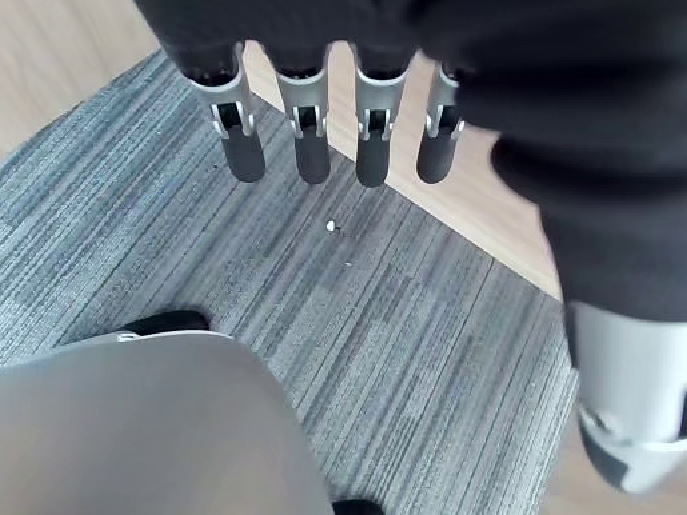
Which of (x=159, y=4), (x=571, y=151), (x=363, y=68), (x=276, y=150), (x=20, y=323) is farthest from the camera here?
(x=276, y=150)

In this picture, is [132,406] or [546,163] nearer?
[546,163]

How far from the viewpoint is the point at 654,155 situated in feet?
0.126

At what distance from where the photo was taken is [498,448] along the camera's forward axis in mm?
648

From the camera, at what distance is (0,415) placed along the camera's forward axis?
0.136m

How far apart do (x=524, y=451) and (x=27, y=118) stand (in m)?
0.845

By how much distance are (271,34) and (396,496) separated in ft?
2.180

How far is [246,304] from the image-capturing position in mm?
596

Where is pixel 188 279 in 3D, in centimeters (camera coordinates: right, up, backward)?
(-22.0, -3.1, -58.3)

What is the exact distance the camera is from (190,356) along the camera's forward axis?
0.557 ft

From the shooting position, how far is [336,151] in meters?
0.676

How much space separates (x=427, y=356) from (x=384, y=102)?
22.24 inches

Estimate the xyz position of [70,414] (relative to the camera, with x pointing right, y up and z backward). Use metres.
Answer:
(-0.091, -0.052, -0.140)

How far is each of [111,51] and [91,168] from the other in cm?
16.3

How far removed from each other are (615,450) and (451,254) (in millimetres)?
651

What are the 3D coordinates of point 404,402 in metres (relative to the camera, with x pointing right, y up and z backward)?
(0.095, -0.224, -0.626)

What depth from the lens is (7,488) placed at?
0.395 feet

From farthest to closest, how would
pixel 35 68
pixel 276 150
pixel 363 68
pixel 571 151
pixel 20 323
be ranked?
pixel 276 150
pixel 20 323
pixel 35 68
pixel 363 68
pixel 571 151

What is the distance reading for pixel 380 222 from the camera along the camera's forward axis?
67.2 cm

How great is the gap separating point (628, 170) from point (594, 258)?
0.010 m

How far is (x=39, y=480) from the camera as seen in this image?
4.85 inches

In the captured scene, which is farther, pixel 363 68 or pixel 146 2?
pixel 363 68

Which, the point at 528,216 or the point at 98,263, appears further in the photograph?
the point at 528,216
